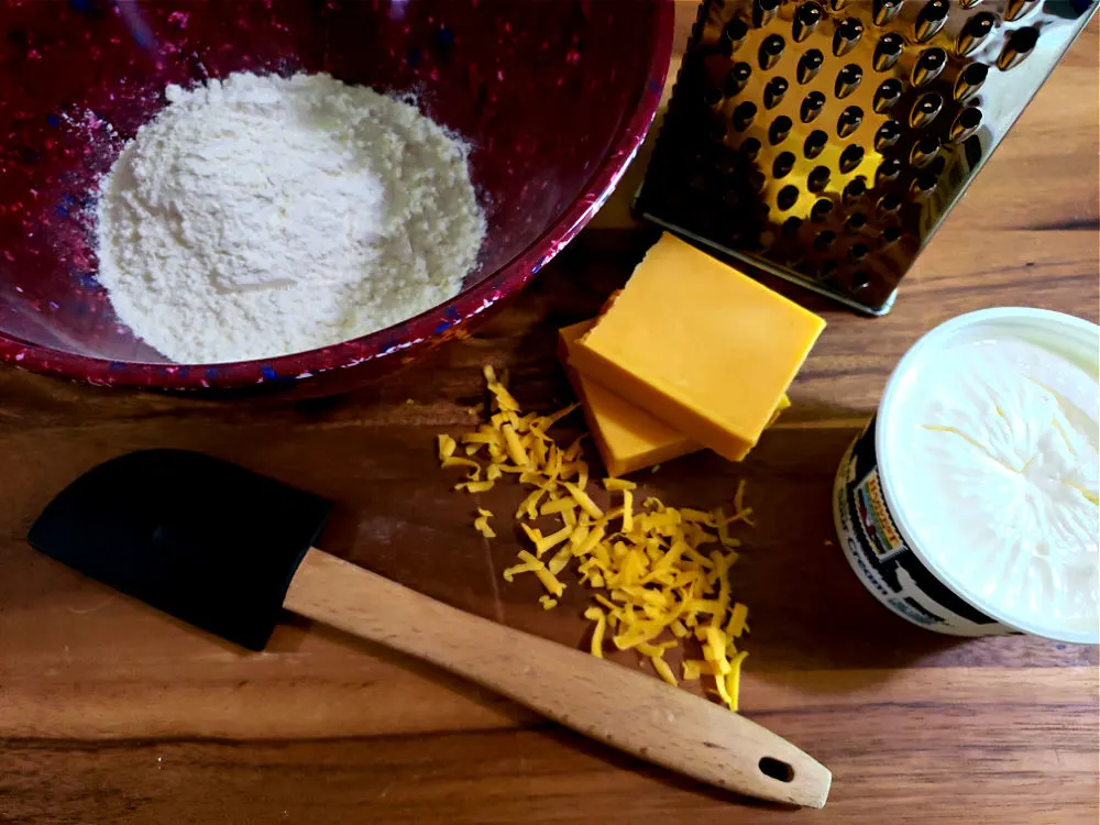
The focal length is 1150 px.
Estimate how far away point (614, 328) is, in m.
0.383
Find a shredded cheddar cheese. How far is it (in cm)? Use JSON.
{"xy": [613, 545], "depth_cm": 38.9}
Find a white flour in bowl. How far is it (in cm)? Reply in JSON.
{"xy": [282, 219], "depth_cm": 38.3}
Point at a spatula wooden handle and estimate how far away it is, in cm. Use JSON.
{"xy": [561, 685], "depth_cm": 35.4}
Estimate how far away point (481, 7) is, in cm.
40.8
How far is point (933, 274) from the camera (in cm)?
43.9
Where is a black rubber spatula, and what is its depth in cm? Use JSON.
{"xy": [276, 565], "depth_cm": 36.7}
